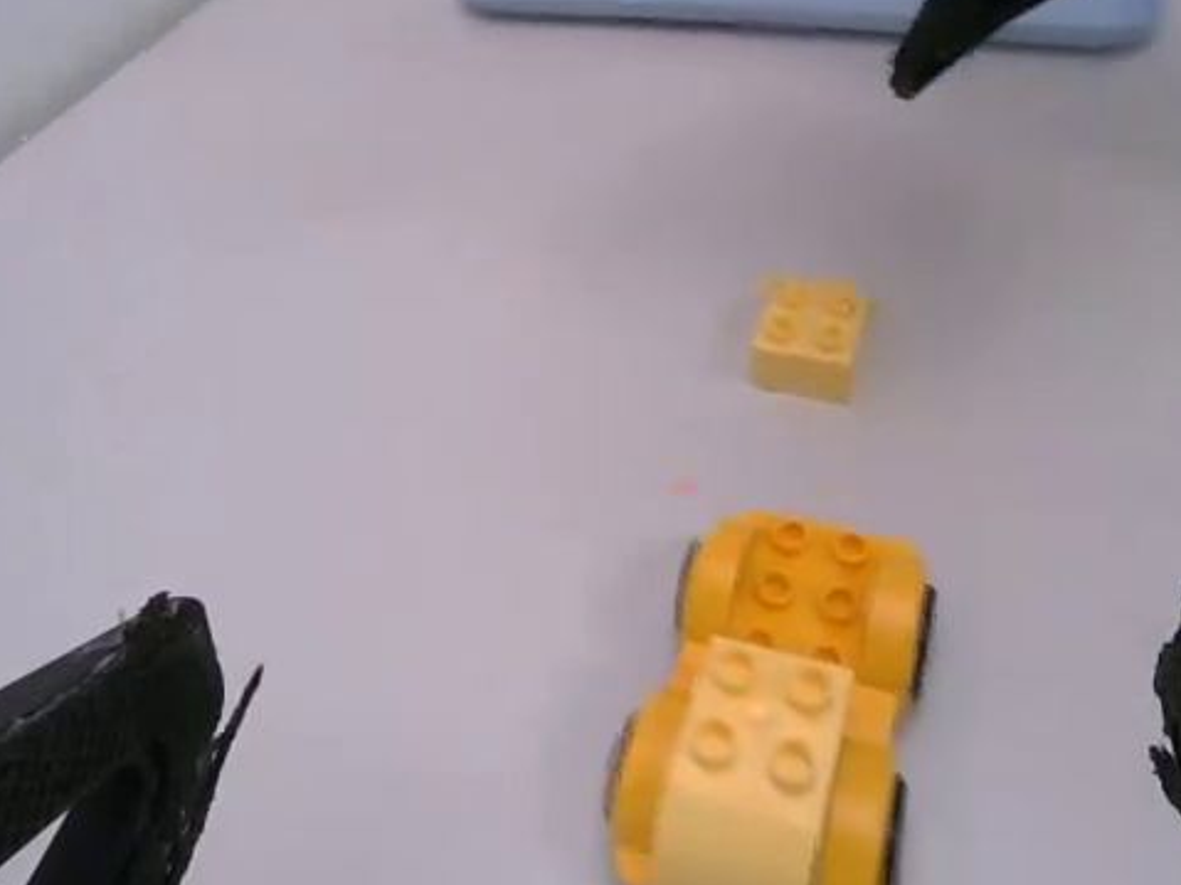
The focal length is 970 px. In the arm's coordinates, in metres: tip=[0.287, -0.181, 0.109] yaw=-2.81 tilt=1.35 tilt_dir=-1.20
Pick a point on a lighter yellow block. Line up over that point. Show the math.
Lighter yellow block: at (743, 814)
Going straight down, the gripper lands: below the image
Error right in the image ≈ -0.005 m
Error up in the image ≈ 0.029 m
Image right, in the arm's axes = (cos(yaw), sin(yaw)) = (cos(-2.81), sin(-2.81)) = (-0.946, -0.326)
Image up, in the arm's axes = (-sin(yaw), cos(yaw)) = (0.326, -0.946)
Move = error right × image right + error up × image up = -0.005 × (-0.946, -0.326) + 0.029 × (0.326, -0.946) = (0.014, -0.026) m
New position = tip + move = (0.287, -0.181) + (0.014, -0.026) = (0.301, -0.207) m
Length of the move = √(0.014² + (-0.026)²) = 0.030 m
Already lined up (within 0.02 m)? 0.030 ≥ 0.02, so no
